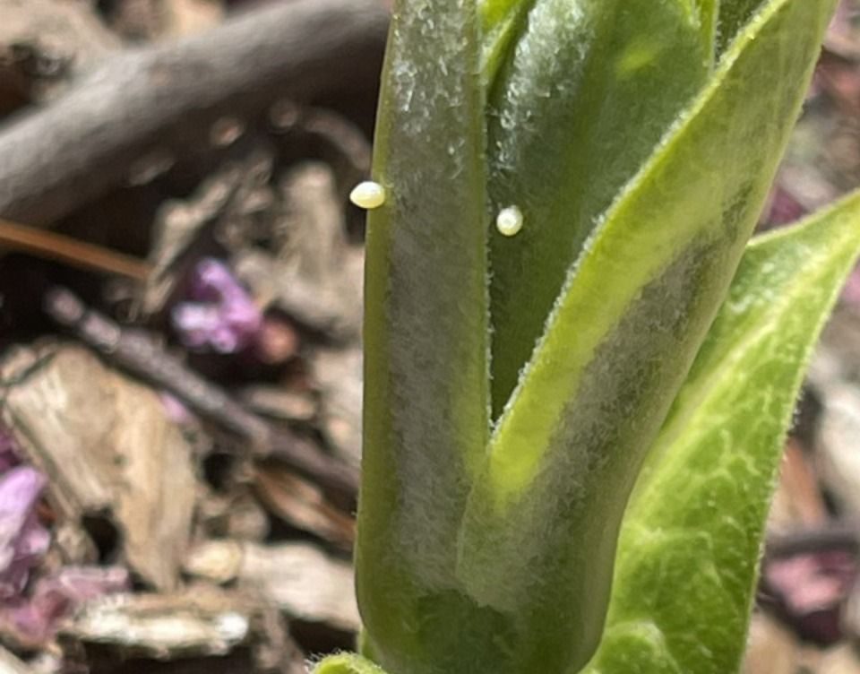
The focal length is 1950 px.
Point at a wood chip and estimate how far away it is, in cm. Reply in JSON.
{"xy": [167, 622], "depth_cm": 11.3}
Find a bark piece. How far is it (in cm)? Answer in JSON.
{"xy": [283, 578], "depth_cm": 12.4}
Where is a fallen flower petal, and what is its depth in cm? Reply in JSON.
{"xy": [216, 311], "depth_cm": 13.8}
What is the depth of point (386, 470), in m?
0.085
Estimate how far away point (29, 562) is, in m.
0.117
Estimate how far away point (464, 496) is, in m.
0.084
